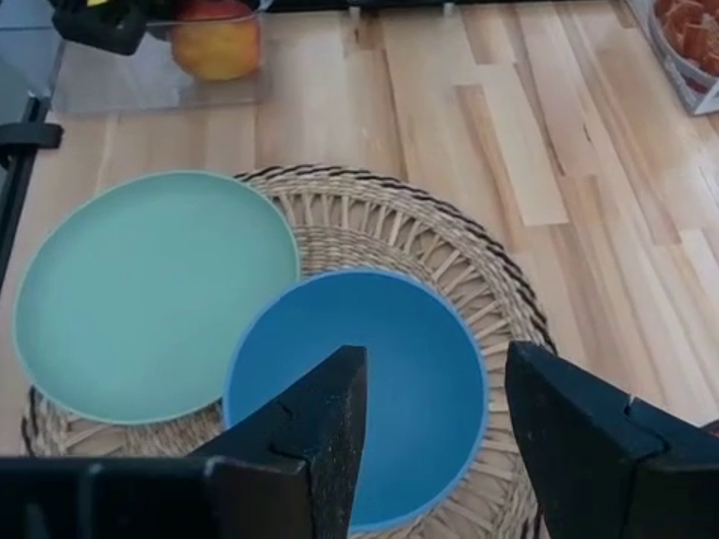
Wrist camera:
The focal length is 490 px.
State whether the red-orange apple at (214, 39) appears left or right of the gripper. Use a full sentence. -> Compared with the jaws, the red-orange apple at (214, 39) is off to the left.
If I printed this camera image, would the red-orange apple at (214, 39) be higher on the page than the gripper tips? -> Yes.
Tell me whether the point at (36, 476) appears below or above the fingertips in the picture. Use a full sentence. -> The point at (36, 476) appears below the fingertips in the picture.
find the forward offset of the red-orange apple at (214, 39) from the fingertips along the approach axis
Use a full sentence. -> Along the gripper's pointing direction, the red-orange apple at (214, 39) lies ahead of the fingertips by 39.0 cm.
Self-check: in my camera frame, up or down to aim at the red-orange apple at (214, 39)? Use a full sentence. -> To aim directly at the red-orange apple at (214, 39), the end effector must shift, in its own camera frame, up.
